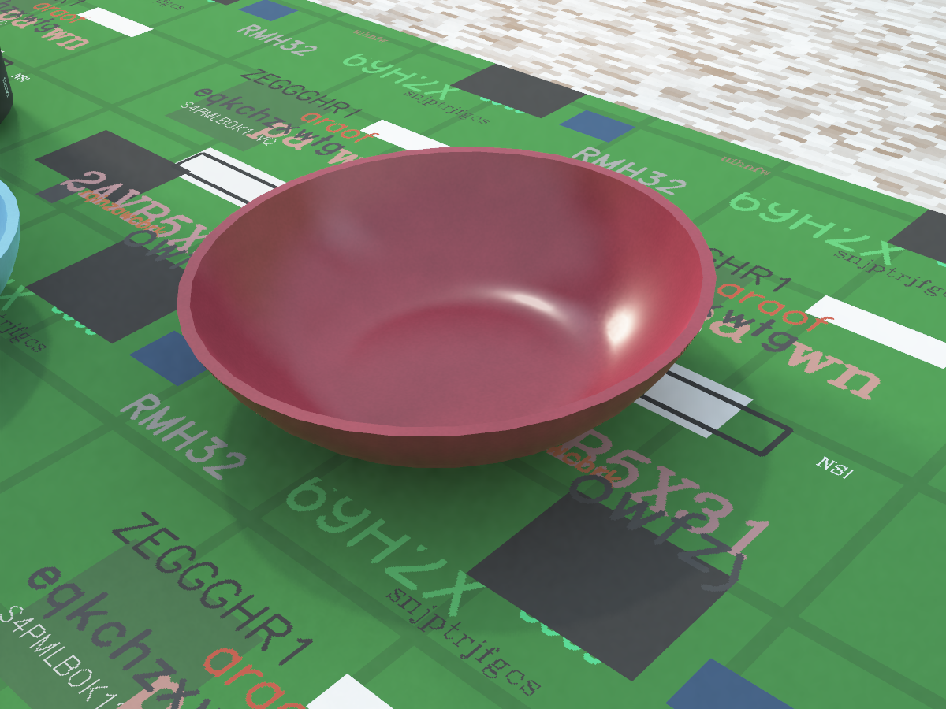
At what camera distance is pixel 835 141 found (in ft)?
6.302

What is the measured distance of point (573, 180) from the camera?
1.141 feet

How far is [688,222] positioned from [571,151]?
11.1 centimetres

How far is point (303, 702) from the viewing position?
247 millimetres

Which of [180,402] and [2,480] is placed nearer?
[2,480]

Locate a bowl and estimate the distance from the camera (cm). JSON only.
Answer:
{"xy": [447, 302], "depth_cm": 34.8}

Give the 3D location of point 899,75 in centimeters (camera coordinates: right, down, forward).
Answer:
(67.6, -44.3, 209.6)

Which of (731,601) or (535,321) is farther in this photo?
(535,321)

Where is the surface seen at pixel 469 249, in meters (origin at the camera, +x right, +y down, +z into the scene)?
(-0.001, -0.028, 0.356)

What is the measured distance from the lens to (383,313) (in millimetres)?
345

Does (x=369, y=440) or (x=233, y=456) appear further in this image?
(x=233, y=456)

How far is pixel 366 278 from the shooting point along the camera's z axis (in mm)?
350

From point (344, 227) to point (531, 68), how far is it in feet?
6.182

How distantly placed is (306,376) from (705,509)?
0.102 metres

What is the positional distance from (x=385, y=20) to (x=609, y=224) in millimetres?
2126

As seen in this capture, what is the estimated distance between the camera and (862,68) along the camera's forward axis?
2.121m

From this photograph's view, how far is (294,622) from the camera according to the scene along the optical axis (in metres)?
0.263

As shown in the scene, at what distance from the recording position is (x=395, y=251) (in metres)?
0.354
